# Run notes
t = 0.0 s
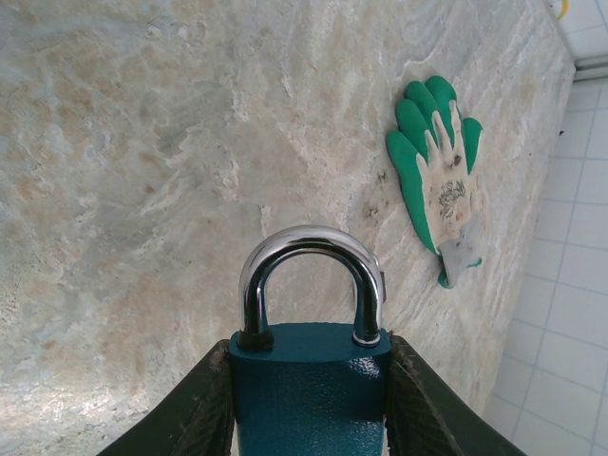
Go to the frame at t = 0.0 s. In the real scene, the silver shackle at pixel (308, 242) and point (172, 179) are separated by 15.7 centimetres, point to point.
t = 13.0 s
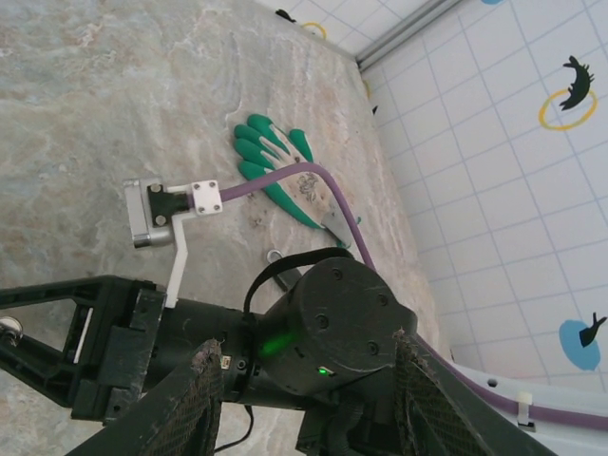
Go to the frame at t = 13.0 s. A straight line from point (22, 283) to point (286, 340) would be 20.4 centimetres long.
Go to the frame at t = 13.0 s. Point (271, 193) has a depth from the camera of 45.2 centimetres.
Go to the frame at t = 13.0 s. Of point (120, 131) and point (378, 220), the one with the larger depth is point (378, 220).
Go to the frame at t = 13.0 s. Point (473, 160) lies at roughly 71.4 centimetres from the camera.
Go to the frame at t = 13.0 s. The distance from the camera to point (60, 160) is 29.8 centimetres.
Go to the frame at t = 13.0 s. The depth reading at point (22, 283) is 25.5 centimetres.
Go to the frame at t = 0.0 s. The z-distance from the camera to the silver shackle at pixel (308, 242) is 8.0 centimetres.
